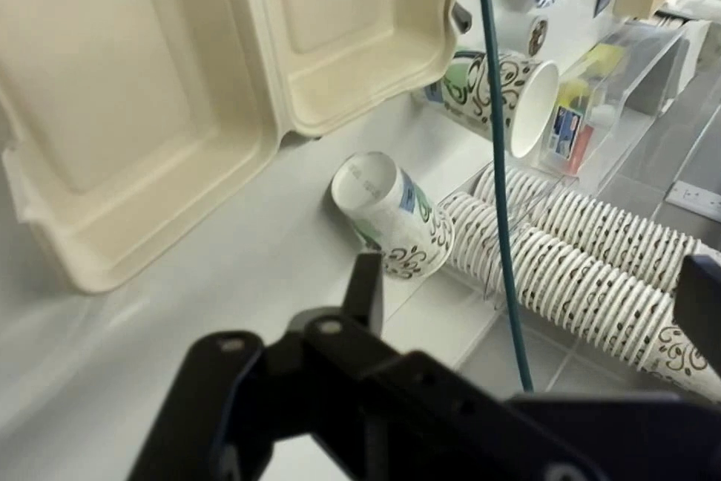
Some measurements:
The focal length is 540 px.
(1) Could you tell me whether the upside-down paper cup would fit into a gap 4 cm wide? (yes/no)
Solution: no
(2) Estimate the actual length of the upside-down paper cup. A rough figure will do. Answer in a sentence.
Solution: It measures roughly 14 cm.
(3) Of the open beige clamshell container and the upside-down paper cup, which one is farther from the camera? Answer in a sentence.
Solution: It's the upside-down paper cup.
